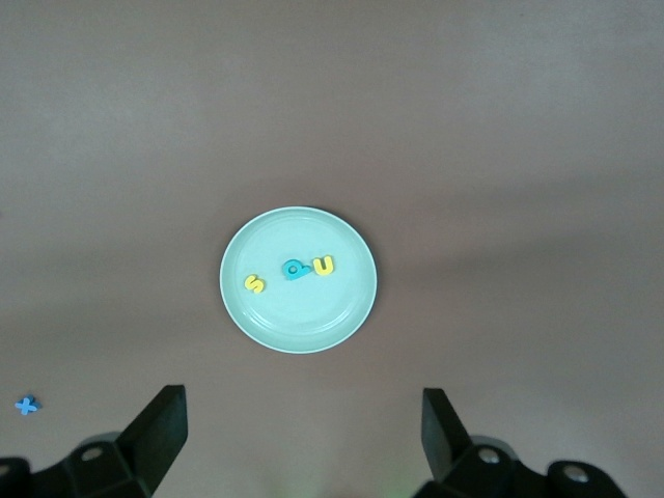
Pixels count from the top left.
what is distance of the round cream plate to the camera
not in frame
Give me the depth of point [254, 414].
about 23.2 inches
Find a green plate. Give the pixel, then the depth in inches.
[300, 316], 21.4 inches
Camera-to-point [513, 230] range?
about 20.3 inches
